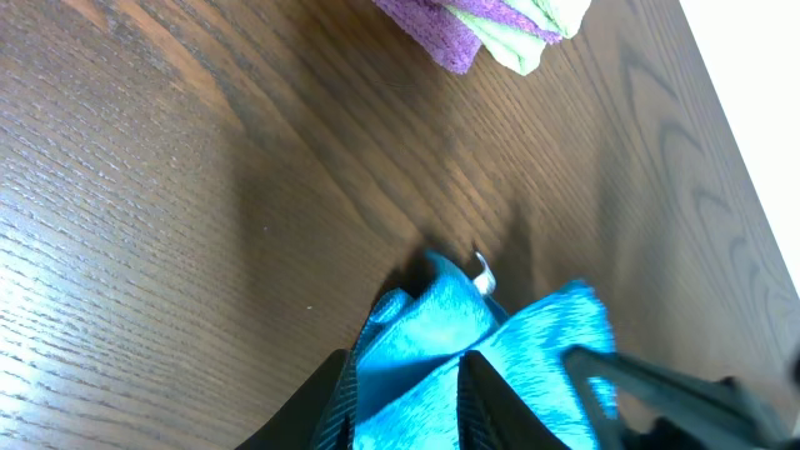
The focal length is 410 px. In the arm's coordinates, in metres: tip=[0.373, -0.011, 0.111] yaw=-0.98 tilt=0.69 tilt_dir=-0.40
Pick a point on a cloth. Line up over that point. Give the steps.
Cloth: pixel (420, 331)
Where the gripper would land: (257, 273)
Offset right in the picture ~ 0.072 m
Offset up in the picture ~ -0.033 m
Picture right, in the arm's axes = (cos(yaw), sin(yaw)) = (cos(-0.98), sin(-0.98)) = (0.557, -0.830)
Picture up, in the arm's axes = (-sin(yaw), cos(yaw)) = (0.830, 0.557)
Move = offset right * picture right + offset up * picture up = 0.072 * (0.557, -0.830) + (-0.033) * (0.830, 0.557) = (0.013, -0.078) m
New position = tip + move = (0.373, -0.011) + (0.013, -0.078) = (0.386, -0.089) m
Distance to move = sqrt(0.013**2 + (-0.078)**2) = 0.079 m
Already lined up (within 0.02 m)? 0.079 >= 0.02, so no
